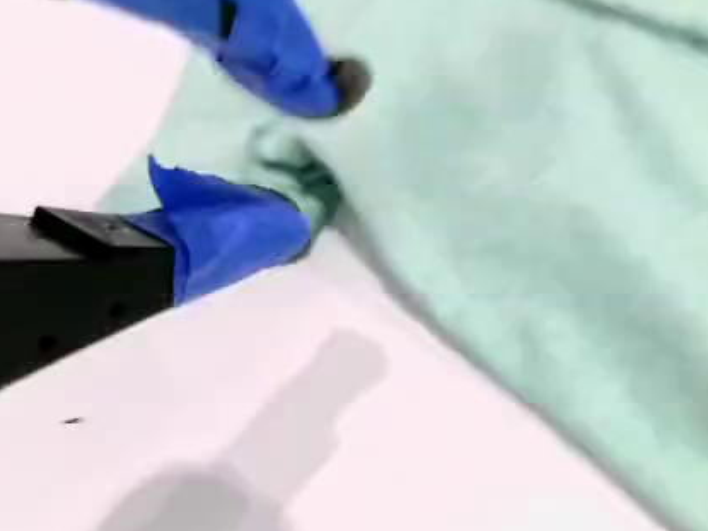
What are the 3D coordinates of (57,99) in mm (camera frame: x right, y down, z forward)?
(-113, -63, 252)

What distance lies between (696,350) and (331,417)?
2.62 inches

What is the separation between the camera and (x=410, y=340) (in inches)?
5.42

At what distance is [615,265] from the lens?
0.121 meters

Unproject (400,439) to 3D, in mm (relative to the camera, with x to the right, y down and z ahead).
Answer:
(9, 32, 126)

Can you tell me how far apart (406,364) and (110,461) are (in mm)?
69

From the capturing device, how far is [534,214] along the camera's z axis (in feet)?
0.436

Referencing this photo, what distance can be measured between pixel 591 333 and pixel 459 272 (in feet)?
0.093

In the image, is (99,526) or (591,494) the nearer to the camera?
(591,494)

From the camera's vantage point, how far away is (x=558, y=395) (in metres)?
0.117

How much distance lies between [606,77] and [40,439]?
15.3cm

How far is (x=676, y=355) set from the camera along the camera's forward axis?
11.1 cm

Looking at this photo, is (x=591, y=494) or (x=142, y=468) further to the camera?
(x=142, y=468)

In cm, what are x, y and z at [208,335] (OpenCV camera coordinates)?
(-3.4, 1.6, 15.8)

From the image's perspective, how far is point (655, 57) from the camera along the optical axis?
0.142m

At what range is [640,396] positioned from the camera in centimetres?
11.2

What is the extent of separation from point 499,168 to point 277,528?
8.4 cm

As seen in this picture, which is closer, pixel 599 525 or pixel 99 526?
pixel 599 525

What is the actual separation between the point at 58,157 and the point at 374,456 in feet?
0.524

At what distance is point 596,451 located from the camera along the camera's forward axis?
111mm

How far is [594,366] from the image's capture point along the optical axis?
11.7 cm
